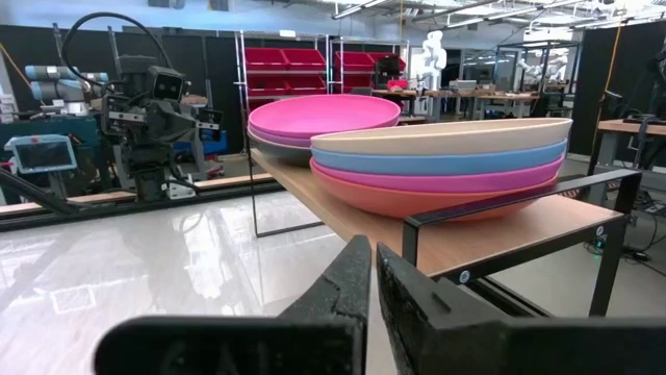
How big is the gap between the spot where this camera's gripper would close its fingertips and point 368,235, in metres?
0.109

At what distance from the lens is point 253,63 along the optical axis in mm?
3681

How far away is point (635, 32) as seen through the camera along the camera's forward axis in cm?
289.1

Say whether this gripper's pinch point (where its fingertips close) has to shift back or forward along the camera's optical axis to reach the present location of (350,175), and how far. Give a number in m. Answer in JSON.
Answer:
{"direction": "forward", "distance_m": 0.119}

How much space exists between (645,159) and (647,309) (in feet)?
3.543

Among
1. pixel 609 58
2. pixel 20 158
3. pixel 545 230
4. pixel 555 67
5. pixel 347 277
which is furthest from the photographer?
pixel 555 67

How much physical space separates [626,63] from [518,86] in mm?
2451

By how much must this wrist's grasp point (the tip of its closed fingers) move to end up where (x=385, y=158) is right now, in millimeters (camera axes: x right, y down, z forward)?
(21, -37, 100)

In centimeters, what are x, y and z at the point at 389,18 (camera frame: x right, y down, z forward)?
(82.5, -255.2, 501.4)

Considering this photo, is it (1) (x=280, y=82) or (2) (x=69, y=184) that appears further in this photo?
(1) (x=280, y=82)

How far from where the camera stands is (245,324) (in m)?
0.036

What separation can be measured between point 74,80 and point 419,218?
275.4 centimetres

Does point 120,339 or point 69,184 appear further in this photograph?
point 69,184

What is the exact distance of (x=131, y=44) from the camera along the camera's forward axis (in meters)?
3.311

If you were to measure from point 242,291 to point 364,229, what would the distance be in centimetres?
24.0

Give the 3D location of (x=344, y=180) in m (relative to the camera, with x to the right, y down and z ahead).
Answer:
(0.007, -0.006, 0.234)

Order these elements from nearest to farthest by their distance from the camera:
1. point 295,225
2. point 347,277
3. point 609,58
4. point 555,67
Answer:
1. point 347,277
2. point 295,225
3. point 609,58
4. point 555,67

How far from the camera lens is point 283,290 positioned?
1.328ft

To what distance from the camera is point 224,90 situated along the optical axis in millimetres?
3919

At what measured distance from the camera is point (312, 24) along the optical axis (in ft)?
15.645

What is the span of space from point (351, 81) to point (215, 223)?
159.93 inches

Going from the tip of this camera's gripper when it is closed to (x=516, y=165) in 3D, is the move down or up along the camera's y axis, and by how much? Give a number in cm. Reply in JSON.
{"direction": "up", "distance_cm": 3.2}

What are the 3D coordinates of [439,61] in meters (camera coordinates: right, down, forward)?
(0.997, -1.205, 3.185)

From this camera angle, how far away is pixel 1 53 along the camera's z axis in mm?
2944

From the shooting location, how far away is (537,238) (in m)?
0.198

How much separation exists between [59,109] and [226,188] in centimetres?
214.7

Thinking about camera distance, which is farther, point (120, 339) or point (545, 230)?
point (545, 230)
